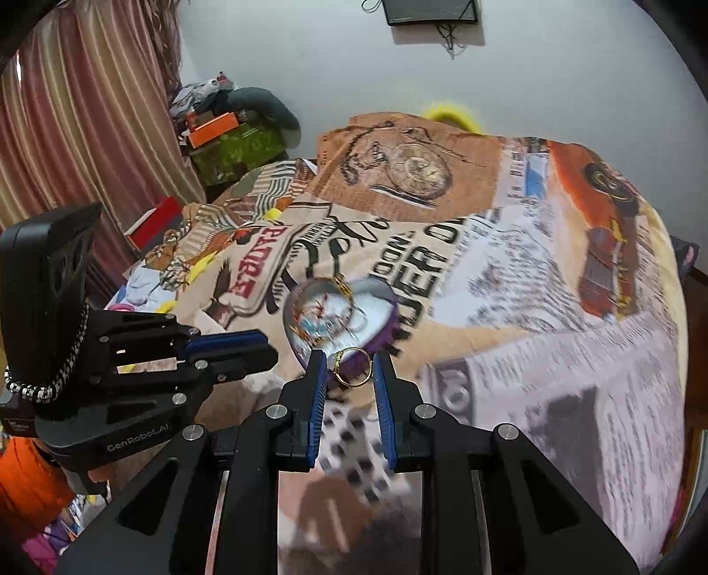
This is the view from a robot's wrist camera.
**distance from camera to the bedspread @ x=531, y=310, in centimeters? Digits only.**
18.7

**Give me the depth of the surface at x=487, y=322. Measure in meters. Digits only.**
0.205

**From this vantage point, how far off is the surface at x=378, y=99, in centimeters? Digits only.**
112.3

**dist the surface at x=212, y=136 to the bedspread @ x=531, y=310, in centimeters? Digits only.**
156.8

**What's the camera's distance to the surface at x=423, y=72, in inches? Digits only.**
35.9

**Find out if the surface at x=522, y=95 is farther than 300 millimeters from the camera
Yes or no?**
yes

